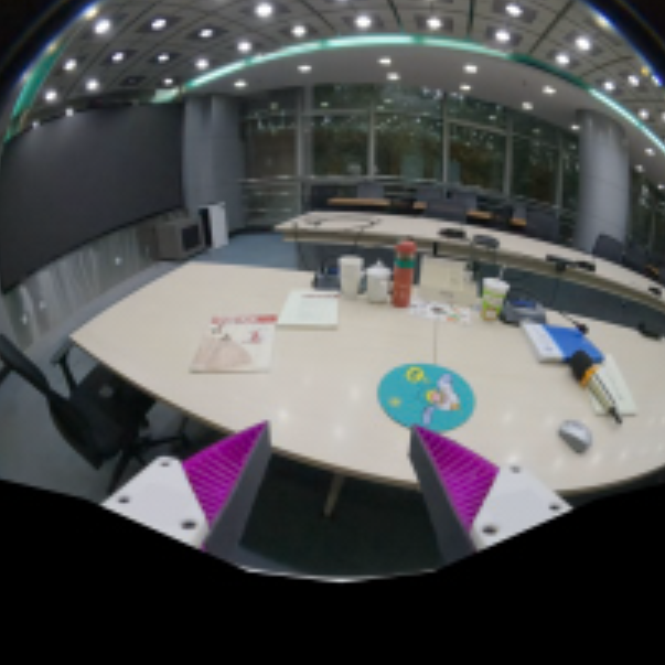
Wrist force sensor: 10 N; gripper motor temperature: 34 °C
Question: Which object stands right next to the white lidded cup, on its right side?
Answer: A red bottle stands next to the white lidded cup.

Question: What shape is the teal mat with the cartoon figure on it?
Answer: Round, like a disc

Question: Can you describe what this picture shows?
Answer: A two-jawed gripper faces a pale table holding books, cups, a bottle and other small items in a large meeting room with tall windows.

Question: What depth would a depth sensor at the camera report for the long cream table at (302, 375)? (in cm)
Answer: Approx. 68 cm.

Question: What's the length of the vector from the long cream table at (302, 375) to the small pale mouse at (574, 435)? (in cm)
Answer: Approx. 65 cm.

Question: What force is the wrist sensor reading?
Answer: The wrist force sensor reads 10 N.

